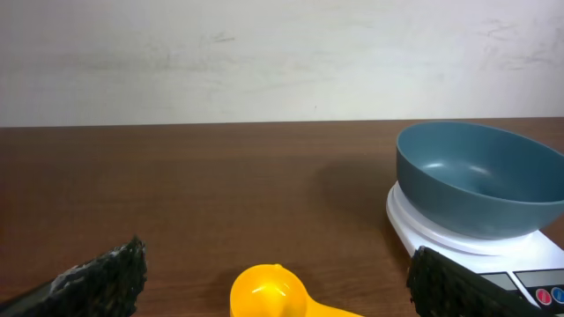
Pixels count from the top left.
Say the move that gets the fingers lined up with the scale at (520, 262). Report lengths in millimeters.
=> 235 to the right; 143 down
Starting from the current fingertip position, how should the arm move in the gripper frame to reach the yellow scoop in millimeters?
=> 11 to the left; 142 down; 100 forward
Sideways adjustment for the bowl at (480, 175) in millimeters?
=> 254 to the right
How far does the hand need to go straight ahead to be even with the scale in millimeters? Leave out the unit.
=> 135
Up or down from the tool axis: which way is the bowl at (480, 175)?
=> down
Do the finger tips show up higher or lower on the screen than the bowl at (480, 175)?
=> lower
